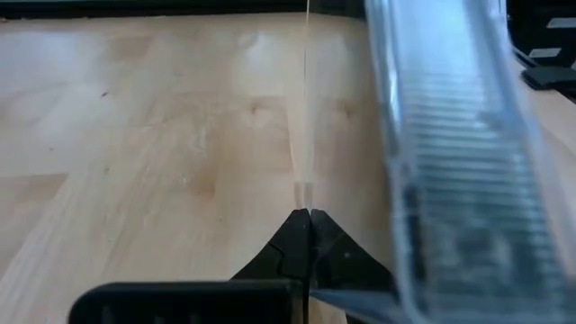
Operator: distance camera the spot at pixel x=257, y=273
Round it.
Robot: About 6 cm.
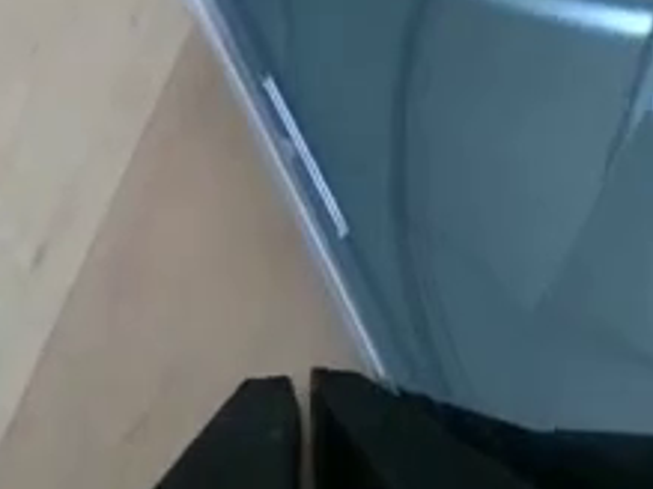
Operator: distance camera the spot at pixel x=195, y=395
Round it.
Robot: About 11 cm.
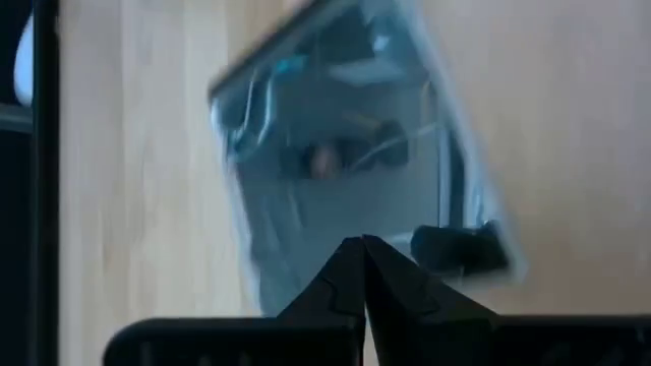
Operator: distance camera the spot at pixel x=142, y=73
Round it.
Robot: About 29 cm.
